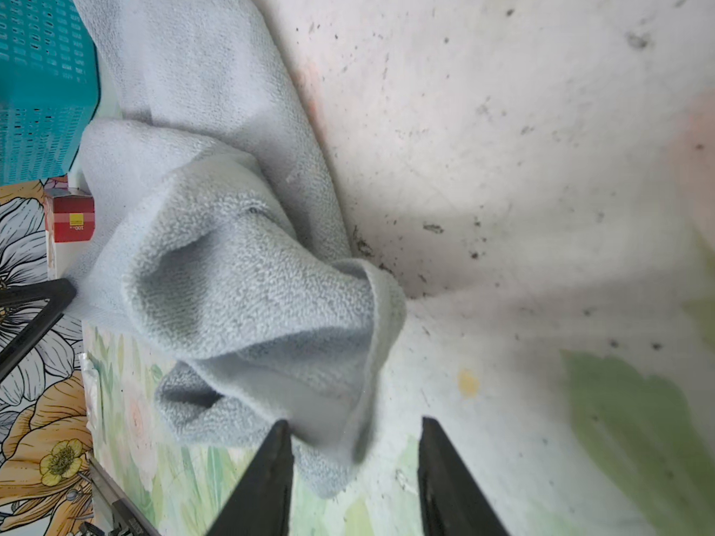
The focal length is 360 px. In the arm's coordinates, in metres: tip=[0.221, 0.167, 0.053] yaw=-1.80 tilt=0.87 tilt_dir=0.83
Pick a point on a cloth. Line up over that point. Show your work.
Cloth: at (232, 248)
Going straight down, the gripper lands at: (442, 379)
Gap right in the image: about -0.052 m
Gap up in the image: about 0.042 m
Image right, in the arm's axes = (cos(yaw), sin(yaw)) = (cos(-1.80), sin(-1.80)) = (-0.227, -0.974)
Image up, in the arm's axes = (-sin(yaw), cos(yaw)) = (0.974, -0.227)
Move = gap right * image right + gap up * image up = -0.052 * (-0.227, -0.974) + 0.042 * (0.974, -0.227) = (0.053, 0.041) m
New position = tip + move = (0.221, 0.167) + (0.053, 0.041) = (0.274, 0.208) m
Length of the move = sqrt(0.053^2 + 0.041^2) = 0.067 m
Lined up before the move (within 0.02 m)? 0.067 >= 0.02, so no
